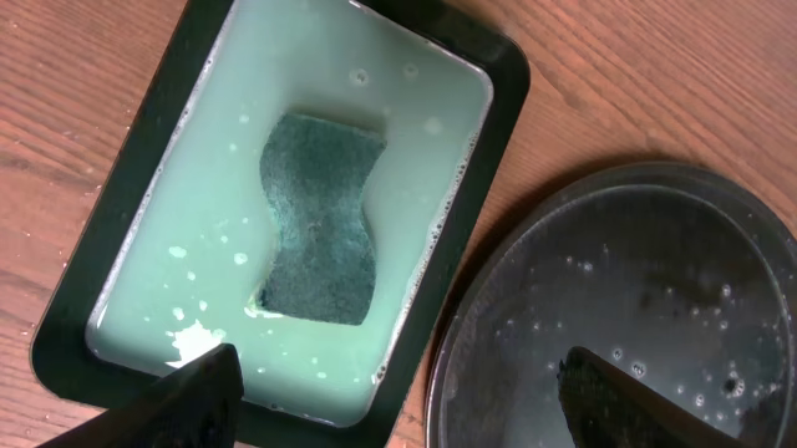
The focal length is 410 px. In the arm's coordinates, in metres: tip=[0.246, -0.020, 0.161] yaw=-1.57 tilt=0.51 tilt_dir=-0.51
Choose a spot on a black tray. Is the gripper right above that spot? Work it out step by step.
Black tray: at (90, 381)
Spot straight below the gripper: (335, 279)
Offset right in the image ≈ -0.128 m
Offset up in the image ≈ -0.053 m
Image right, in the arm's axes = (cos(yaw), sin(yaw)) = (cos(-1.57), sin(-1.57)) = (0.001, -1.000)
Image up, in the arm's axes = (-sin(yaw), cos(yaw)) = (1.000, 0.001)
Move = offset right · image right + offset up · image up = -0.128 · (0.001, -1.000) + (-0.053) · (1.000, 0.001) = (-0.053, 0.128) m
New position = tip + move = (0.246, -0.020) + (-0.053, 0.128) = (0.193, 0.108) m
Length of the move = √((-0.053)² + 0.128²) = 0.139 m
Lined up (within 0.02 m)? 0.139 ≥ 0.02, so no
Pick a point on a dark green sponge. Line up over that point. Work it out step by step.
Dark green sponge: at (321, 153)
Spot straight below the gripper: (335, 279)
Offset right in the image ≈ -0.009 m
Offset up in the image ≈ 0.070 m
Image right, in the arm's axes = (cos(yaw), sin(yaw)) = (cos(-1.57), sin(-1.57)) = (0.001, -1.000)
Image up, in the arm's axes = (-sin(yaw), cos(yaw)) = (1.000, 0.001)
Move = offset right · image right + offset up · image up = -0.009 · (0.001, -1.000) + 0.070 · (1.000, 0.001) = (0.070, 0.009) m
New position = tip + move = (0.246, -0.020) + (0.070, 0.009) = (0.316, -0.011) m
Length of the move = √(0.070² + 0.009²) = 0.071 m
Already lined up (within 0.02 m)? 0.071 ≥ 0.02, so no
